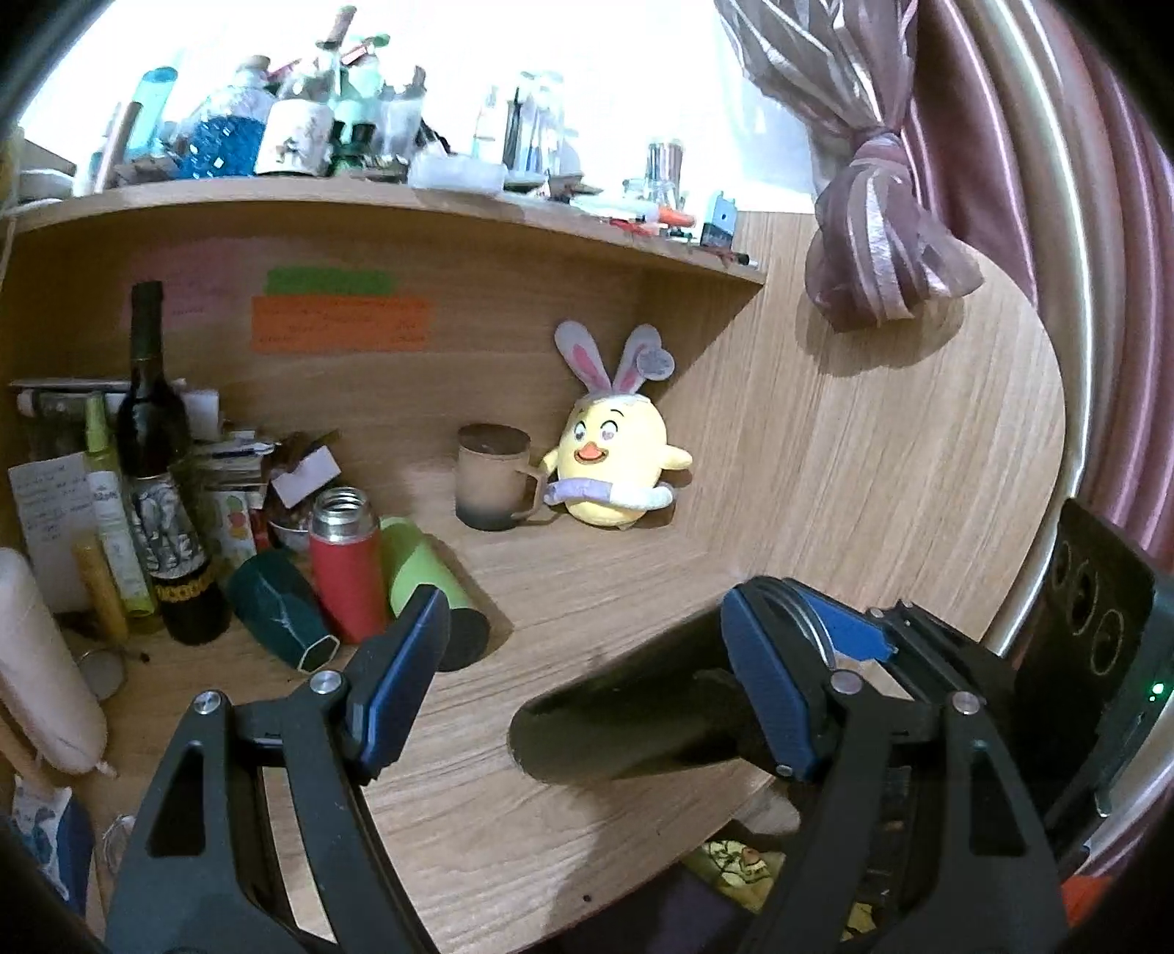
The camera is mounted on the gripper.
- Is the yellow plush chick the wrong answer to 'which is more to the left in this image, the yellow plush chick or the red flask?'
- yes
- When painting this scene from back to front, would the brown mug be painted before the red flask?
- yes
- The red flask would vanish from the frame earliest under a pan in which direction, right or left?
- right
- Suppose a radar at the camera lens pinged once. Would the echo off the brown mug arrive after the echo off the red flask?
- yes
